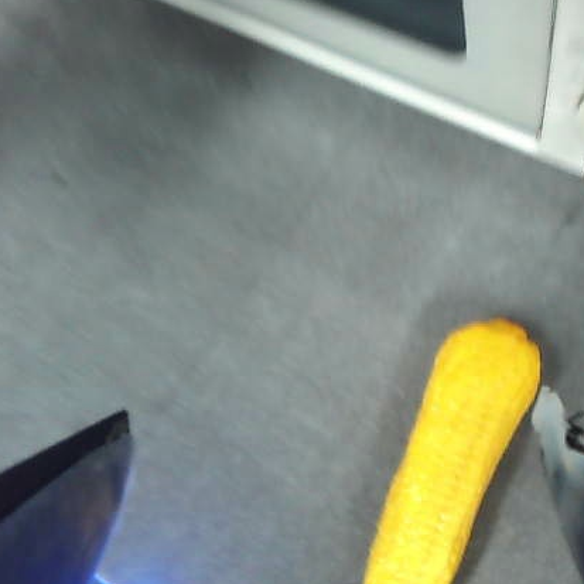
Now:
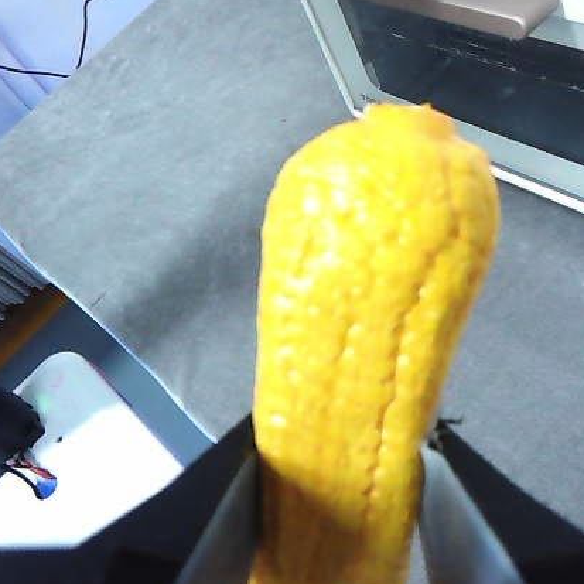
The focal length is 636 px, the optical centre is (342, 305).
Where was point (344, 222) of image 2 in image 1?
moved
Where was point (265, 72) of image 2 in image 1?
out of view
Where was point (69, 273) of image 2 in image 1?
out of view
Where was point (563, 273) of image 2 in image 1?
[377, 175]
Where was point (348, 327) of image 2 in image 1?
moved
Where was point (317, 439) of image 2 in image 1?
moved
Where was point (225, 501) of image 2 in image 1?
on the gripper
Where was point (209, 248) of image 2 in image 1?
out of view
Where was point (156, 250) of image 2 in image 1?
out of view
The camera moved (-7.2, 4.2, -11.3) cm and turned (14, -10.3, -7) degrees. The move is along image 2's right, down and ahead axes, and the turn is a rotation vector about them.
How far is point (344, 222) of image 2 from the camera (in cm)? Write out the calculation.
In image 1: it moved, so can't triangulate
Estimated depth ≈ 9.4 cm
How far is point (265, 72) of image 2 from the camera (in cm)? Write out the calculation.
In image 1: out of view, so can't triangulate
Estimated depth ≈ 67.4 cm
